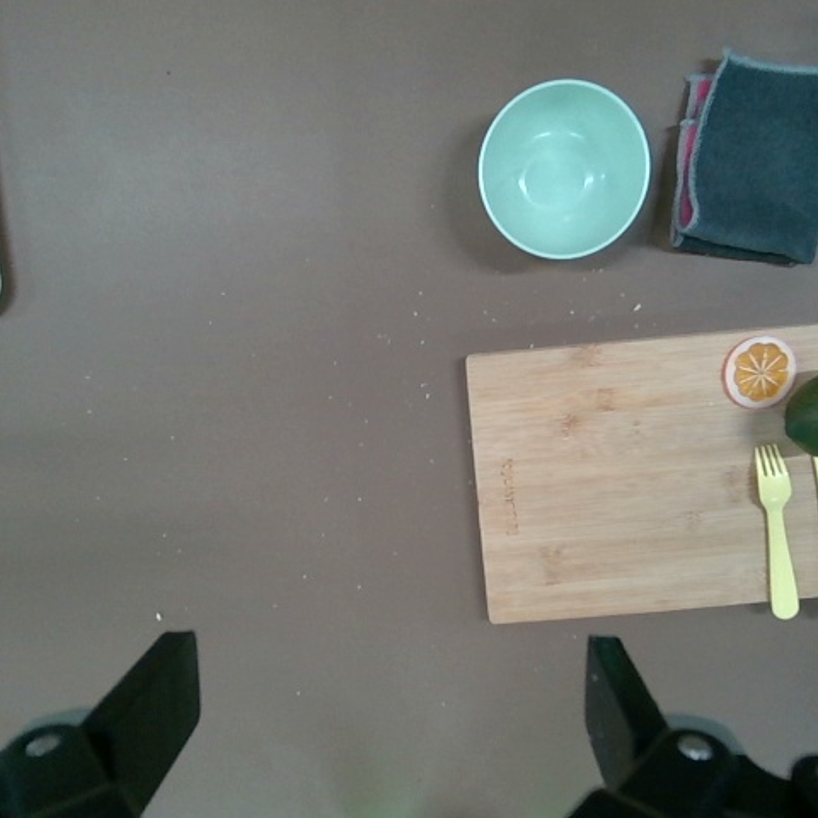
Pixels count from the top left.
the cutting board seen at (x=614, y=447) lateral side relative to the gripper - Right.
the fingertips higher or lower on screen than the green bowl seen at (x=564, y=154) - Lower.
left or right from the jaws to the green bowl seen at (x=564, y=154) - Right.
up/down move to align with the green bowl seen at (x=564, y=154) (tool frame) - 21.3 cm up.
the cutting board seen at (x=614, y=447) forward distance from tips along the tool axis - 37.6 cm.
